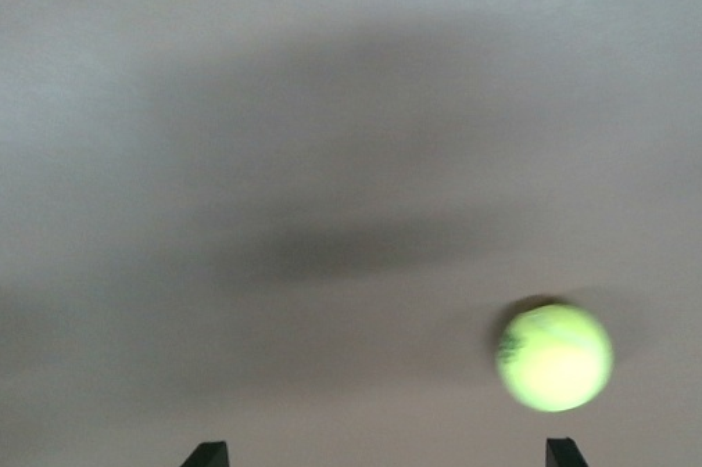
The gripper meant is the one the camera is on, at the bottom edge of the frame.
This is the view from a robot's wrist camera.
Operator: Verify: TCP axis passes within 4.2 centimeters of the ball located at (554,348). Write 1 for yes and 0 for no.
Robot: 0
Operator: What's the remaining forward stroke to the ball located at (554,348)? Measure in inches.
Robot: 6.5 inches more.
